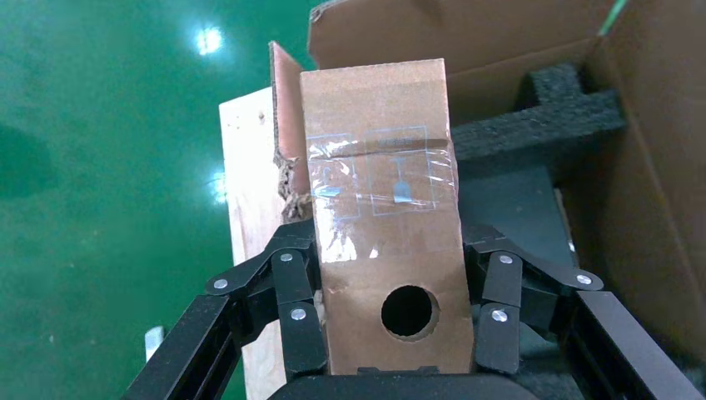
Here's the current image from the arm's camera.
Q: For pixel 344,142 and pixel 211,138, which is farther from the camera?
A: pixel 211,138
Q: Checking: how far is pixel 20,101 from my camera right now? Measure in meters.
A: 0.634
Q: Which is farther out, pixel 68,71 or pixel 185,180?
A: pixel 68,71
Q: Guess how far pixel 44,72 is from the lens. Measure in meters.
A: 0.628
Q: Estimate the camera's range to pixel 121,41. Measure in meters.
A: 0.590
